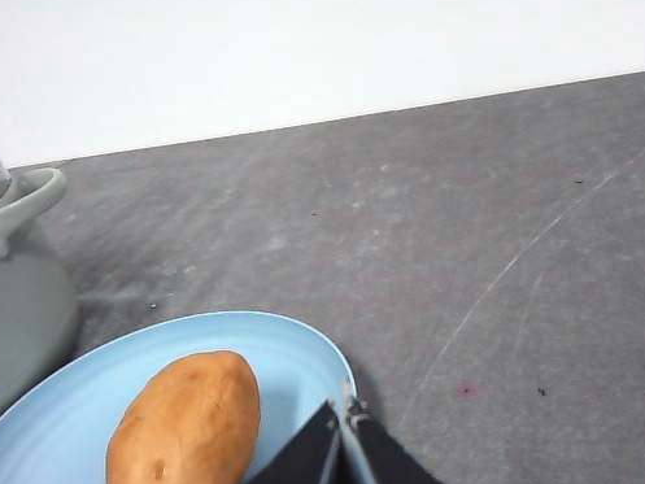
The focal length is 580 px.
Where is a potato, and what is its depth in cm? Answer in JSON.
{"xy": [181, 448], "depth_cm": 24.0}
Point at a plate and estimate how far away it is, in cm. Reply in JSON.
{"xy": [30, 478], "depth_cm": 30.5}
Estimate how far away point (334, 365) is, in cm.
31.7
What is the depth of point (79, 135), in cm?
84.3
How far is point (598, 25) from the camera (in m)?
0.667
